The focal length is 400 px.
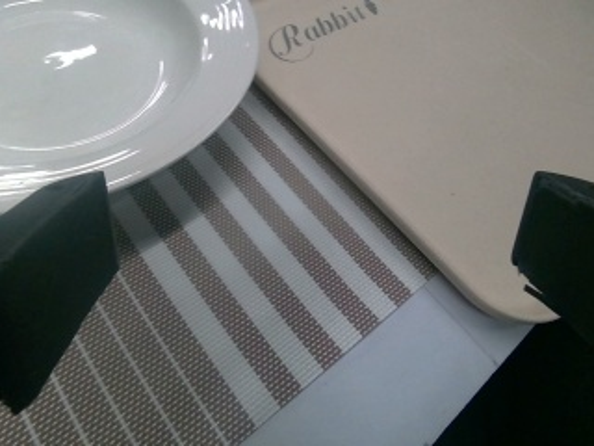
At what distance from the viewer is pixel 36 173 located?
0.511ft

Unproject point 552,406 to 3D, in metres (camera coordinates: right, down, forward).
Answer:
(0.111, 0.080, 0.176)

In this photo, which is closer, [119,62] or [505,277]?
[505,277]

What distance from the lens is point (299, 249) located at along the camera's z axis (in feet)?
0.632

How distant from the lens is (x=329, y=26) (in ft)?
0.901

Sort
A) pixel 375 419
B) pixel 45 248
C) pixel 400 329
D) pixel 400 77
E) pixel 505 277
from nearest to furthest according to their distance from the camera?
pixel 45 248 < pixel 375 419 < pixel 400 329 < pixel 505 277 < pixel 400 77

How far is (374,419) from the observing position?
161 millimetres

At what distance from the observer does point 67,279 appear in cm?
7.0

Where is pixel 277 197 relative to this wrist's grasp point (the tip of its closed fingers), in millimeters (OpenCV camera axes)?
(-13, -8, 97)

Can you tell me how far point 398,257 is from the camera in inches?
7.85

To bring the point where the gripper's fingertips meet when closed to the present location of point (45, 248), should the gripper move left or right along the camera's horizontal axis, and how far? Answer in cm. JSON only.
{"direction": "left", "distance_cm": 4.3}

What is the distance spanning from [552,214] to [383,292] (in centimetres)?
11.6

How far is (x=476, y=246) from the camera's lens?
0.682 feet

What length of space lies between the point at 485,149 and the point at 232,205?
0.155m

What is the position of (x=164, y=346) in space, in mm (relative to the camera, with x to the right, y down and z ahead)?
(-53, 50, 161)

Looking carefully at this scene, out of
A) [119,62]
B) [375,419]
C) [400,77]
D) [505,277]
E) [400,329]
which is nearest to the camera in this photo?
[375,419]

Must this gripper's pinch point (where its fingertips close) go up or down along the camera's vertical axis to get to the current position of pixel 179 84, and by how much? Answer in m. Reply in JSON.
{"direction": "up", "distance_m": 0.069}

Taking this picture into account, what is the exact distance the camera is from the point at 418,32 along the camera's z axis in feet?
0.938

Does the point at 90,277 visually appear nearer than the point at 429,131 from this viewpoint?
Yes

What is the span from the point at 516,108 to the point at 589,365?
0.524ft

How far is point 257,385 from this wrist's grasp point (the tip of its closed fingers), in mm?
88

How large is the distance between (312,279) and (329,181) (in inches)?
2.27

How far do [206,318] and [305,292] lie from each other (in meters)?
0.045

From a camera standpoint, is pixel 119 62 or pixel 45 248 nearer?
pixel 45 248

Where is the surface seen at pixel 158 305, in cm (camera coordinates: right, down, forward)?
(-5.8, 3.5, 16.9)

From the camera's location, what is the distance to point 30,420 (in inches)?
5.53
